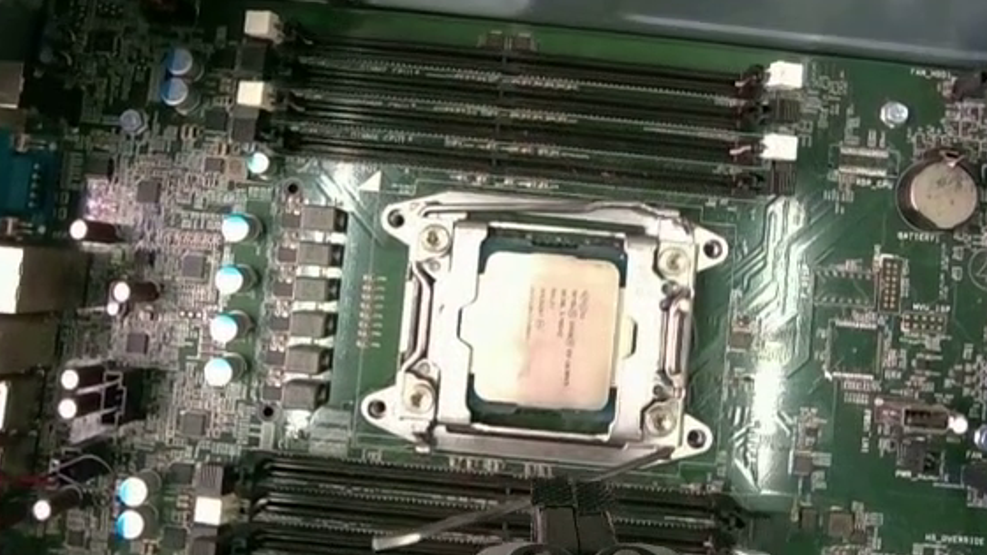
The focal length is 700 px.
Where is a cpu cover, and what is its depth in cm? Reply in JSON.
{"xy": [429, 337], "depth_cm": 20.1}
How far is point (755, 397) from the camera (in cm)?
20.6
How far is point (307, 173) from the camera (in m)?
0.208
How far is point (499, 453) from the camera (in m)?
0.203
